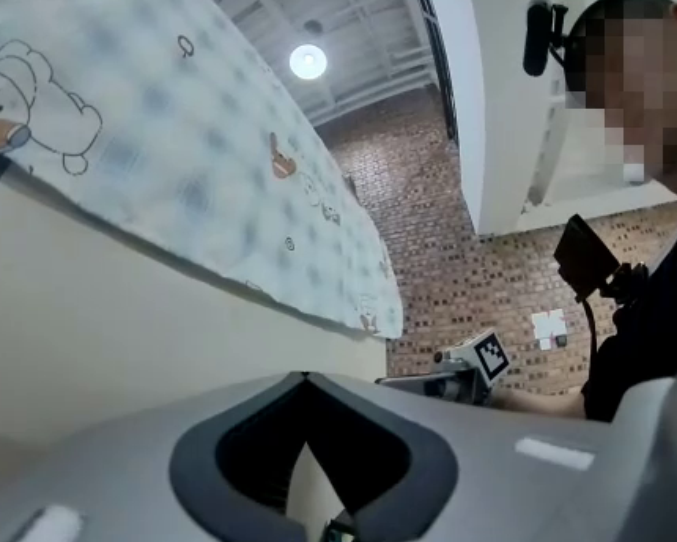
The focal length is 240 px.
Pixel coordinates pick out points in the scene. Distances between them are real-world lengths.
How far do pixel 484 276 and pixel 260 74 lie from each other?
2.385 m

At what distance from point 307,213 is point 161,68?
0.919 ft

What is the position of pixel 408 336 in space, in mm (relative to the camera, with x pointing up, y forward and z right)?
(-619, 2221, 668)

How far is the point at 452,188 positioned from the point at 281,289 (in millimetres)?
2801

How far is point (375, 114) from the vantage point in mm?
3460

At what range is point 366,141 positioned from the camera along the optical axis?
3.295 m

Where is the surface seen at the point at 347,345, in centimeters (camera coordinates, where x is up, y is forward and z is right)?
(-15.2, 47.6, 1.9)

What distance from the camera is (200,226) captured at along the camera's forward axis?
183 mm

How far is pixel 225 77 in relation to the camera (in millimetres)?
230

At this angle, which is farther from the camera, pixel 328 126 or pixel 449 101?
pixel 328 126

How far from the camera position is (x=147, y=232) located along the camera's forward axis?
5.40 inches

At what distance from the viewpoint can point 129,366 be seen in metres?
0.126

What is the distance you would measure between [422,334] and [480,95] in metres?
1.903

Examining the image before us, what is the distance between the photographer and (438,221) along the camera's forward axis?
2480 mm

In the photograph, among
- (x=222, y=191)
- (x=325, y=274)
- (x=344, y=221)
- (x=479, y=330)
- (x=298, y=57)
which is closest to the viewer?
(x=222, y=191)

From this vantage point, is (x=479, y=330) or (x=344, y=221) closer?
(x=344, y=221)

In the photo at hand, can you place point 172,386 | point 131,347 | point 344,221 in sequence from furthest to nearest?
1. point 344,221
2. point 172,386
3. point 131,347

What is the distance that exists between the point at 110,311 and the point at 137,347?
1.31 inches

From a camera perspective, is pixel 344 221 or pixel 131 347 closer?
pixel 131 347

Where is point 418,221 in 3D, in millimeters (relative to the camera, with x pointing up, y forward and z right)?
(540, 2576, 887)

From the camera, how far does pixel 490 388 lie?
0.912 ft

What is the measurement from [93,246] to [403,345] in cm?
235.4

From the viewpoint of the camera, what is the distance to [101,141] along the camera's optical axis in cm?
10.3
